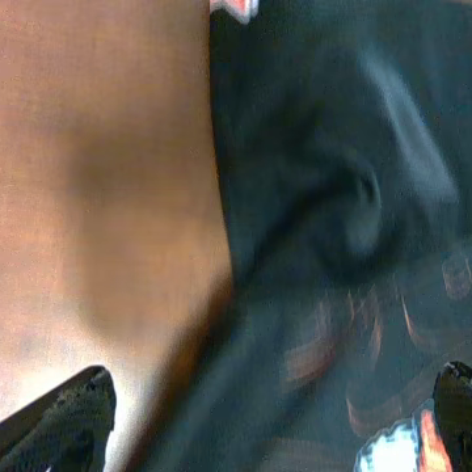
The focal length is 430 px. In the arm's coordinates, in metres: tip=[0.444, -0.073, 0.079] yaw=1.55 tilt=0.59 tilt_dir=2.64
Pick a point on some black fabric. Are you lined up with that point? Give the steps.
Black fabric: pixel (422, 260)
Going straight down, the gripper lands at: (212, 329)
Error right in the picture: about 0.101 m
Error up in the picture: about 0.030 m
Picture right, in the arm's axes = (cos(yaw), sin(yaw)) = (cos(1.55), sin(1.55)) = (0.021, 1.000)
Picture up, in the arm's axes = (-sin(yaw), cos(yaw)) = (-1.000, 0.021)
Move = error right * picture right + error up * picture up = 0.101 * (0.021, 1.000) + 0.030 * (-1.000, 0.021) = (-0.028, 0.102) m
Target = tip + move = (0.444, -0.073) + (-0.028, 0.102) = (0.416, 0.029) m
Length of the move = sqrt((-0.028)^2 + 0.102^2) = 0.106 m
Lined up (within 0.02 m)? 0.106 >= 0.02, so no
